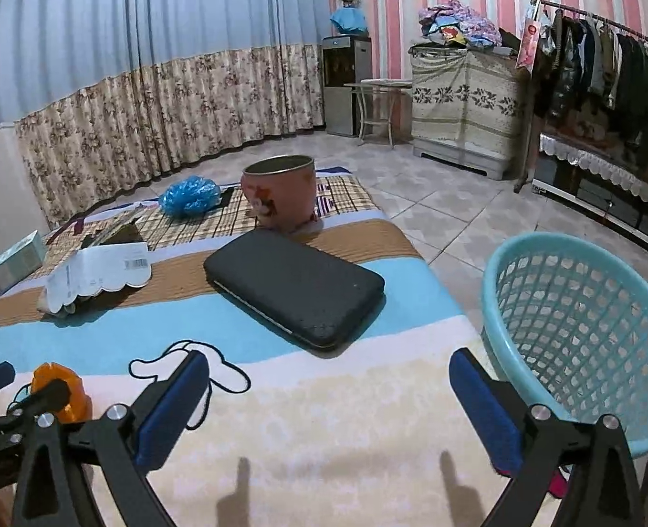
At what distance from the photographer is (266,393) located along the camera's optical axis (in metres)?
0.168

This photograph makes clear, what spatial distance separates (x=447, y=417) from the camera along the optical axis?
0.144 m

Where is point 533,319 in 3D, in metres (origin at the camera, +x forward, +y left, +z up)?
(0.302, -0.268, -0.071)

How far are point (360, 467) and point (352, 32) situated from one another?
3.013m

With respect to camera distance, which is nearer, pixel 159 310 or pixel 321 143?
pixel 159 310

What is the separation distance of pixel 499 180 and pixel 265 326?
2035 millimetres

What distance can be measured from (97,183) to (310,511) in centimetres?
246.5

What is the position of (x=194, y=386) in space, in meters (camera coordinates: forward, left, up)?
(0.094, 0.047, -0.045)

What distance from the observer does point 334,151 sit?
7.319 feet

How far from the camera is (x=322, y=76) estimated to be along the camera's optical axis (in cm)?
253.7

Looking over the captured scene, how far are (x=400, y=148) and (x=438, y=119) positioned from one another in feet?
1.694

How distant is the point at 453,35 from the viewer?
132.9 centimetres

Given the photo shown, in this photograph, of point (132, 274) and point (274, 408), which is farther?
point (132, 274)

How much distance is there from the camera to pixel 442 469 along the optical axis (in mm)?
119

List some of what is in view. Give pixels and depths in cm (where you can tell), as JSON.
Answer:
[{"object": "black flat case", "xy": [296, 285], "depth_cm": 22.3}, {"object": "light blue mesh basket", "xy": [584, 328]}, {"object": "pink mug", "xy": [279, 192], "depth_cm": 28.4}]

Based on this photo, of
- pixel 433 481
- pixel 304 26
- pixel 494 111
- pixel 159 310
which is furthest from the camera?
pixel 304 26

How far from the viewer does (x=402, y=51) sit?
2.081 metres

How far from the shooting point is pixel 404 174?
1.760 meters
